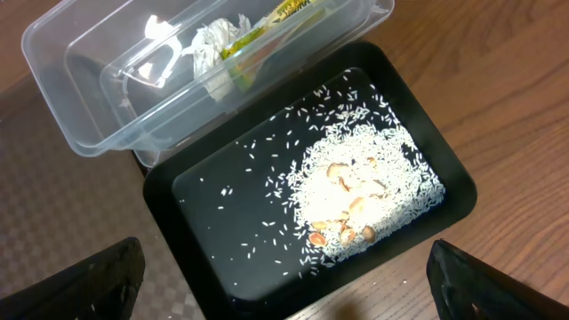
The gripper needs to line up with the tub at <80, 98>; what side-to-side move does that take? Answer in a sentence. Relative to the jaws, the side-to-side position of the tub at <80, 98> is 19.9 cm to the left.
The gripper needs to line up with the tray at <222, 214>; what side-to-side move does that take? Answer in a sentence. Relative to the jaws, the side-to-side position of the tray at <222, 214> is 6.5 cm to the left.
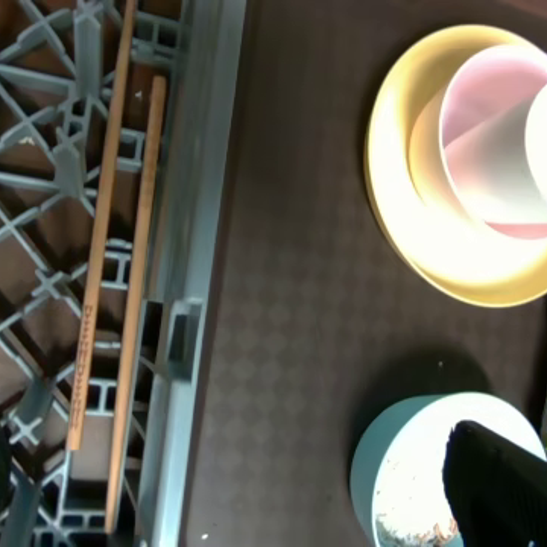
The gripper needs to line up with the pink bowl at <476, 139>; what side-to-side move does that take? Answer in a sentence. Relative to the jaws, the side-to-side position of the pink bowl at <476, 139> is 14.6 cm to the right.
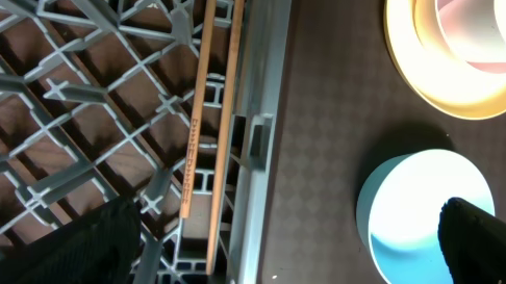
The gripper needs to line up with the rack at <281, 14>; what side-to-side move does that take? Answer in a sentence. Relative to the jaws, the side-to-side position of the rack at <281, 14> is 0.2 cm to the left.
